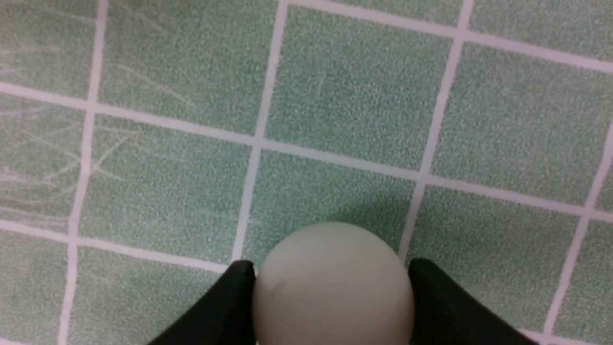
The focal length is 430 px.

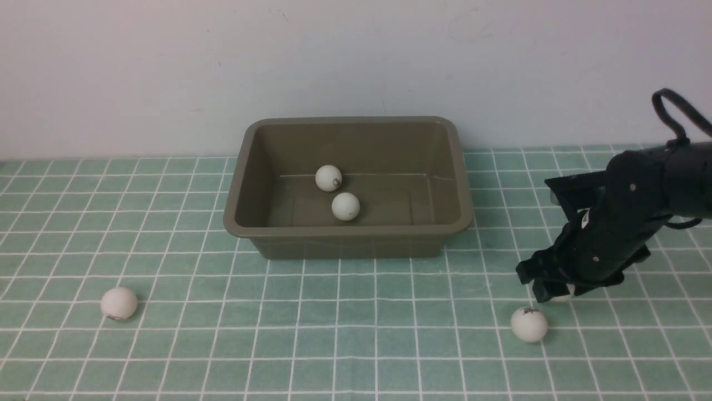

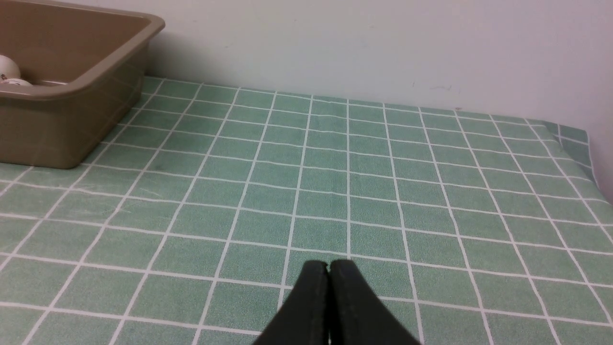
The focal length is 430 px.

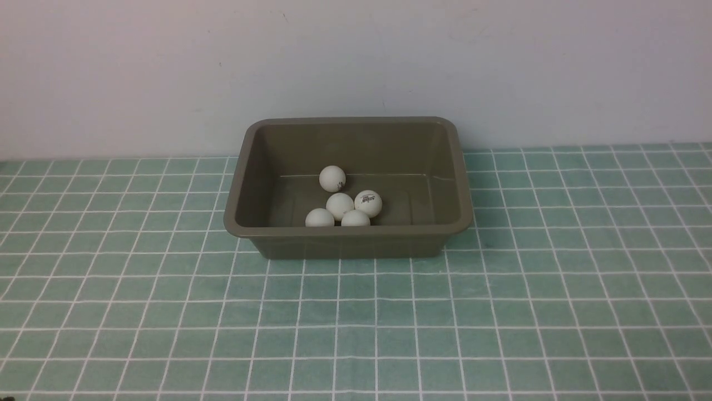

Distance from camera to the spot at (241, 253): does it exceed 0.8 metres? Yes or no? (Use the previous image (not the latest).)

No

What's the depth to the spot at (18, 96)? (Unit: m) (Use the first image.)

0.124

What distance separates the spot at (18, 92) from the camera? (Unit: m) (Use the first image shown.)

0.124

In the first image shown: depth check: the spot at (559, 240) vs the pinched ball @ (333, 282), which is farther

spot at (559, 240)

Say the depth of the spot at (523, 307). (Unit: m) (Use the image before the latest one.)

0.320

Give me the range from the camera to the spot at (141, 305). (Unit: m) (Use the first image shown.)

0.133

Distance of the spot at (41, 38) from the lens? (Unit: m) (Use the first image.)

0.121

